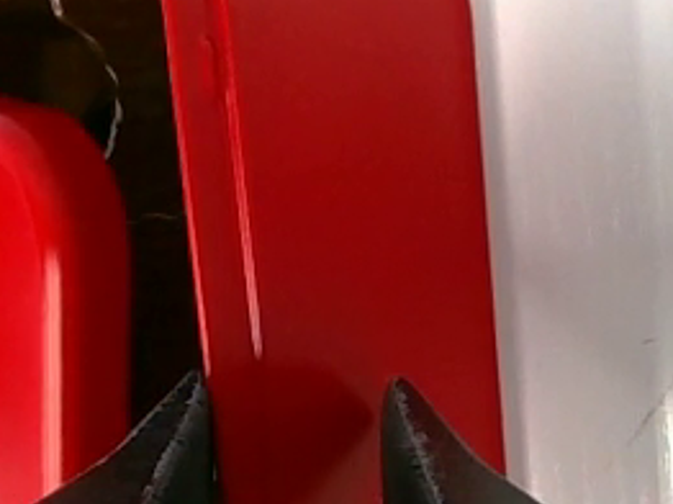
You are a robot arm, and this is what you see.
[INFO] camera-to-pixel (473, 183) distance (centimetres): 16.7
[INFO] front-most of pixel (620, 340), pixel (222, 261): pixel (222, 261)
[INFO] pixel (353, 410) distance from viewpoint (centimetres): 14.7
[INFO] pixel (666, 392) z-depth (centimetres): 15.2
[INFO] pixel (57, 294) z-depth (centimetres): 14.4
[INFO] depth to pixel (522, 183) (centimetres): 16.6
